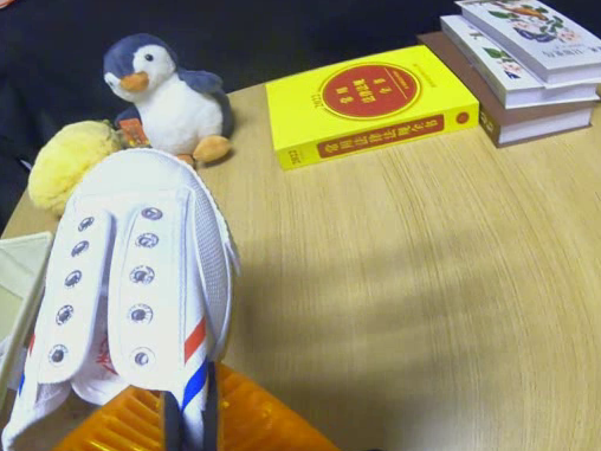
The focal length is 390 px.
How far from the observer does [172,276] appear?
5.16 inches

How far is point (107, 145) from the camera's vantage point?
1.655ft

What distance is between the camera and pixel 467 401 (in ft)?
0.86

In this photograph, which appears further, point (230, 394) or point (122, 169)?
point (122, 169)

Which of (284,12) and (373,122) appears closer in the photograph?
(373,122)

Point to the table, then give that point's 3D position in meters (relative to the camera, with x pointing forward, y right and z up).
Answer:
[485,298], at (0.315, 0.170, -0.074)

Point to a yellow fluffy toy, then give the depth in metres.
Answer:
[69, 162], 0.462 metres

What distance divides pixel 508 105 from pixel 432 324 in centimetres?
28.9

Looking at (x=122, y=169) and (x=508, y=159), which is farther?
(x=508, y=159)

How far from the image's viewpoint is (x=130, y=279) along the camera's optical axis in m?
0.13

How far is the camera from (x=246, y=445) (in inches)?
3.52

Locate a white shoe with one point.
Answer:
[129,285]

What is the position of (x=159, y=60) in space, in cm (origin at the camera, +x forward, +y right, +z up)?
(43.0, -16.8, 24.2)

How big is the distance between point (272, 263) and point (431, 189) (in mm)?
191

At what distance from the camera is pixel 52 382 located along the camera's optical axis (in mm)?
101

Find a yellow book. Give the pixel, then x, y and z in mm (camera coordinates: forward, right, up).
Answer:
[373, 103], at (458, 98, 168)

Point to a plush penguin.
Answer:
(168, 97)

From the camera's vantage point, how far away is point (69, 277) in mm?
126

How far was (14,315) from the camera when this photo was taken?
0.38 meters

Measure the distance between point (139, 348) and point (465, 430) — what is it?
0.27 metres

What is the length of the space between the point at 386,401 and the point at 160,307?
240 mm

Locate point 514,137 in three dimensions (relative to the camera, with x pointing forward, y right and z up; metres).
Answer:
(0.399, 0.260, 0.108)
